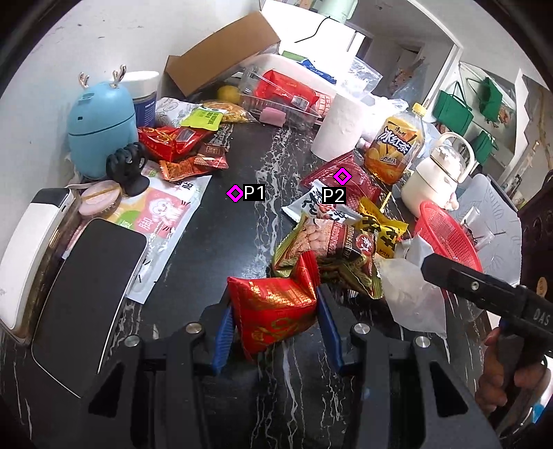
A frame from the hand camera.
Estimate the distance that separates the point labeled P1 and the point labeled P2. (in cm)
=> 13.7cm
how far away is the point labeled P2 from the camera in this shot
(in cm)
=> 25.8cm
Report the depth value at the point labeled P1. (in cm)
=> 23.7cm
